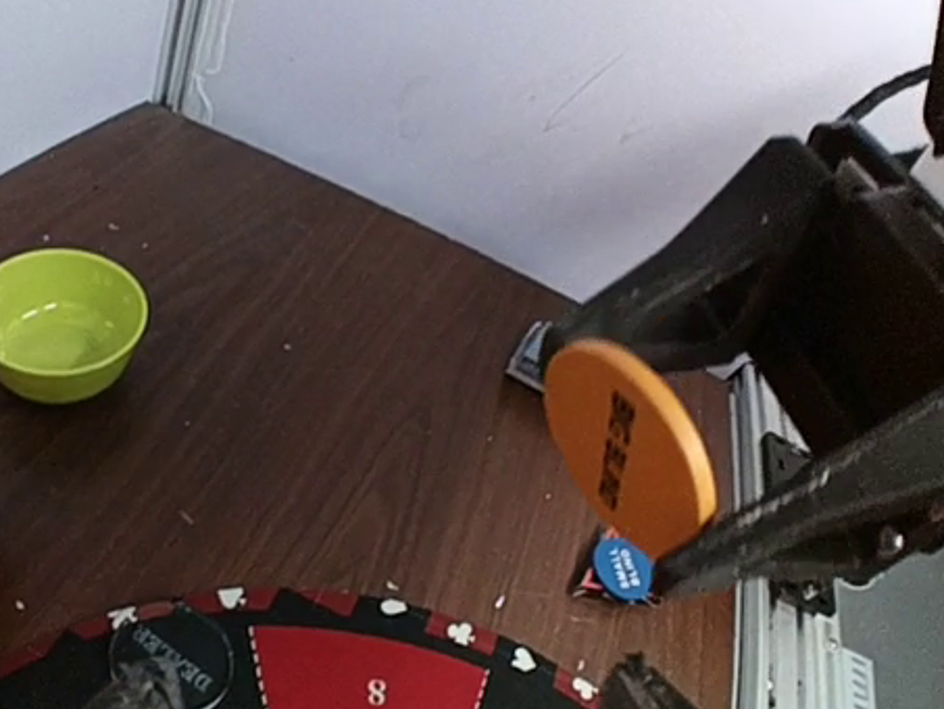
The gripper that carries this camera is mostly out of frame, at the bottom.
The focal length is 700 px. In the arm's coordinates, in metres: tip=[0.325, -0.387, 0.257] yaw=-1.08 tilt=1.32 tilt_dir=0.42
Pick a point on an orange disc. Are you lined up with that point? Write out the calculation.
Orange disc: pixel (626, 436)
Spot straight below the gripper: below the picture
Gap right in the picture ≈ 0.040 m
Gap up in the picture ≈ 0.048 m
Picture right, in the arm's axes = (cos(yaw), sin(yaw)) = (cos(-1.08), sin(-1.08)) = (0.471, -0.882)
Picture up, in the arm's axes = (-sin(yaw), cos(yaw)) = (0.882, 0.471)
Move = gap right × picture right + gap up × picture up = 0.040 × (0.471, -0.882) + 0.048 × (0.882, 0.471) = (0.061, -0.013) m
New position = tip + move = (0.325, -0.387) + (0.061, -0.013) = (0.386, -0.400) m
Distance to move = √(0.061² + (-0.013)²) = 0.062 m
Lined up (within 0.02 m)? 0.062 ≥ 0.02, so no
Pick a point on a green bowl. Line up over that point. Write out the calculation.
Green bowl: pixel (57, 315)
Spot straight below the gripper: below the picture
Gap right in the picture ≈ -0.172 m
Gap up in the picture ≈ 0.304 m
Picture right, in the arm's axes = (cos(yaw), sin(yaw)) = (cos(-1.08), sin(-1.08)) = (0.471, -0.882)
Picture up, in the arm's axes = (-sin(yaw), cos(yaw)) = (0.882, 0.471)
Move = gap right × picture right + gap up × picture up = -0.172 × (0.471, -0.882) + 0.304 × (0.882, 0.471) = (0.187, 0.295) m
New position = tip + move = (0.325, -0.387) + (0.187, 0.295) = (0.512, -0.092) m
Distance to move = √(0.187² + 0.295²) = 0.349 m
Lined up before the move (within 0.02 m)? 0.349 ≥ 0.02, so no
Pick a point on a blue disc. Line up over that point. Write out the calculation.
Blue disc: pixel (622, 566)
Spot straight below the gripper: below the picture
Gap right in the picture ≈ 0.226 m
Gap up in the picture ≈ 0.201 m
Picture right, in the arm's axes = (cos(yaw), sin(yaw)) = (cos(-1.08), sin(-1.08)) = (0.471, -0.882)
Picture up, in the arm's axes = (-sin(yaw), cos(yaw)) = (0.882, 0.471)
Move = gap right × picture right + gap up × picture up = 0.226 × (0.471, -0.882) + 0.201 × (0.882, 0.471) = (0.284, -0.105) m
New position = tip + move = (0.325, -0.387) + (0.284, -0.105) = (0.609, -0.492) m
Distance to move = √(0.284² + (-0.105)²) = 0.303 m
Lined up before the move (within 0.02 m)? 0.303 ≥ 0.02, so no
